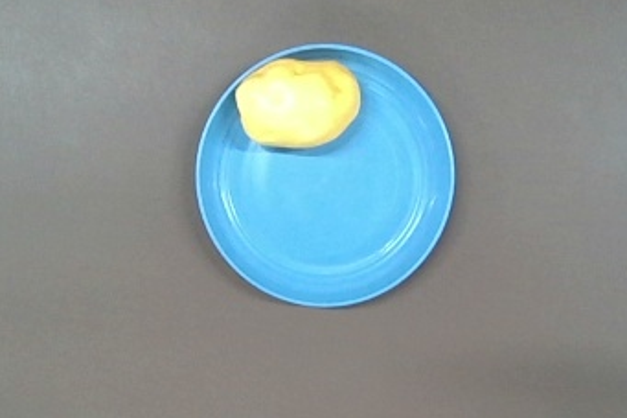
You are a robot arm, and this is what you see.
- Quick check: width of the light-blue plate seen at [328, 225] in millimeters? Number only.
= 198
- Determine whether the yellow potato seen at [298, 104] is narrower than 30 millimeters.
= No
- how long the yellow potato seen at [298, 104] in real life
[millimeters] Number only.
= 89
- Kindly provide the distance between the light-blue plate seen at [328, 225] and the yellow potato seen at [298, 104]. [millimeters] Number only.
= 103
